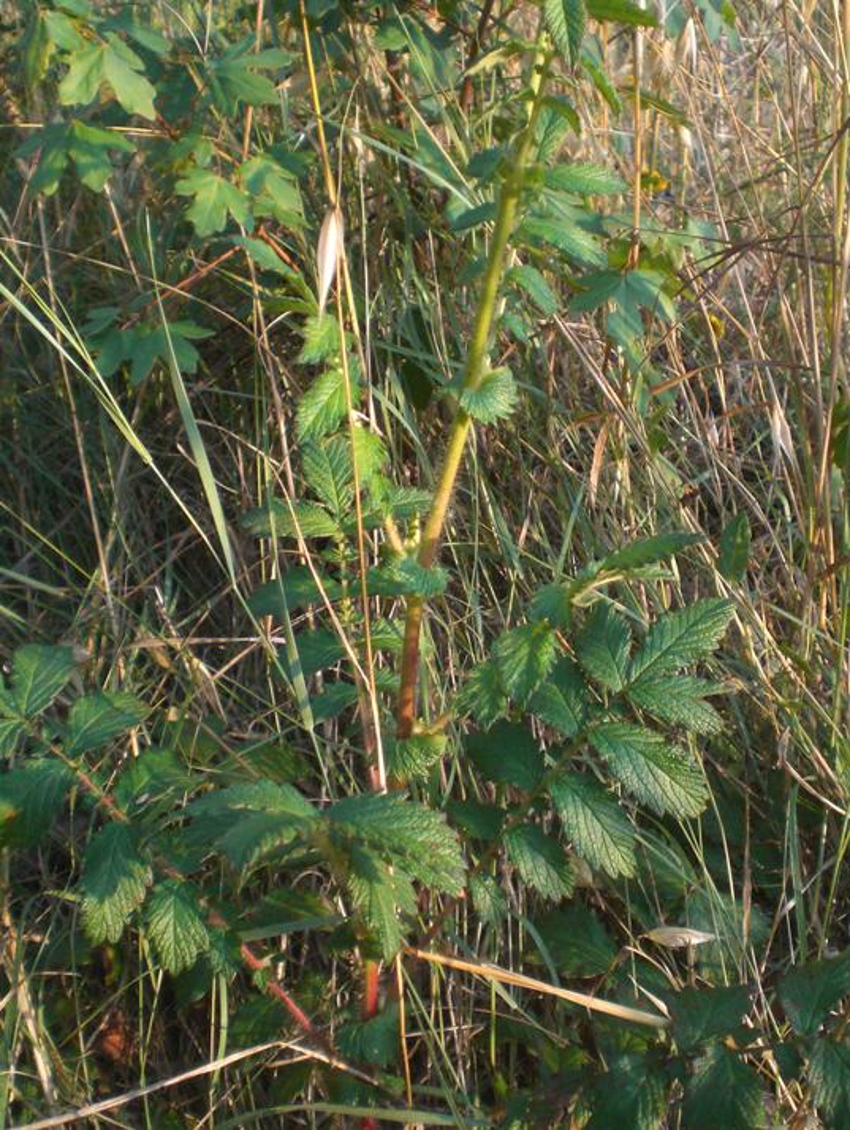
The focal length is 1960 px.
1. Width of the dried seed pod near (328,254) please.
roughly 6 mm
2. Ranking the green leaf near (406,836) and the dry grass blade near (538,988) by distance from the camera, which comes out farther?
the dry grass blade
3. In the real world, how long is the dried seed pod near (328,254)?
roughly 27 mm
